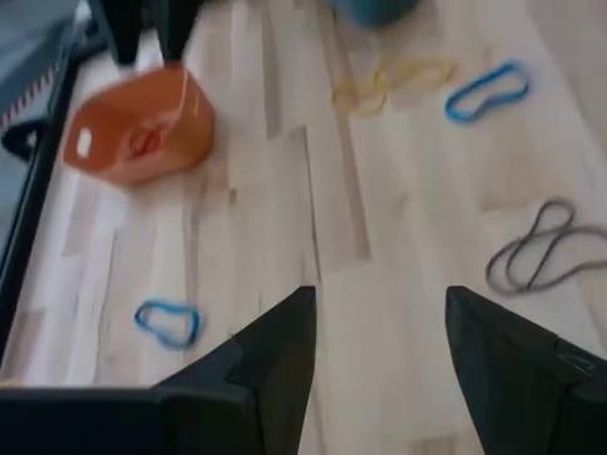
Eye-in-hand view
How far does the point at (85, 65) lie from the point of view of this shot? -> Somewhere near 651 mm.
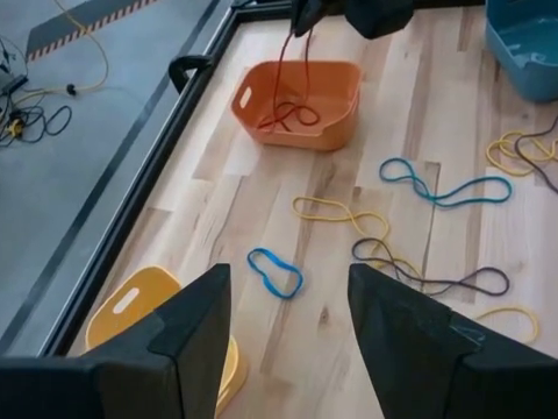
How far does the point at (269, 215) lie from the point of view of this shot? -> Somewhere near 448 mm.
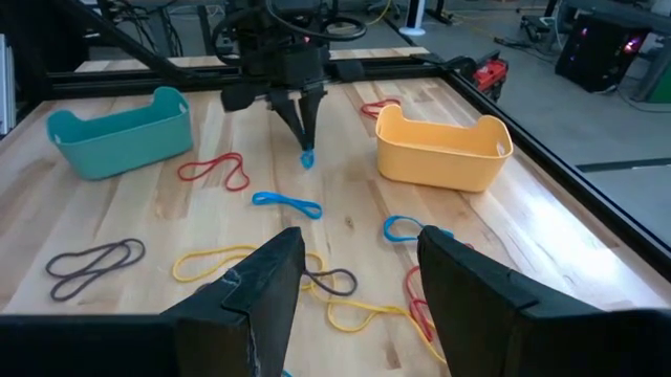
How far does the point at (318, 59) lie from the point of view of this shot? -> Somewhere near 385 mm.
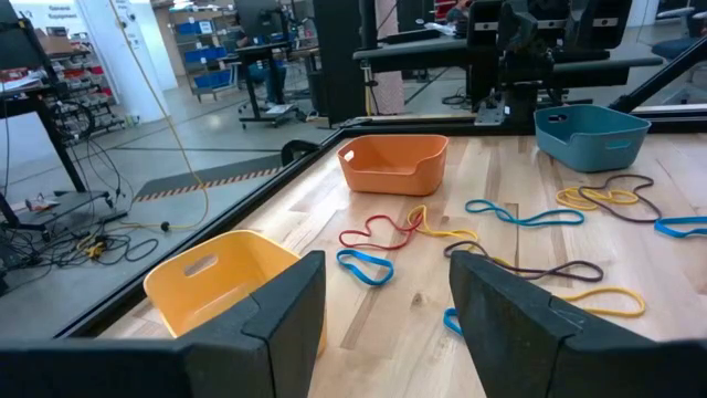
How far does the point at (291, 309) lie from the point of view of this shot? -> Somewhere near 69 mm.
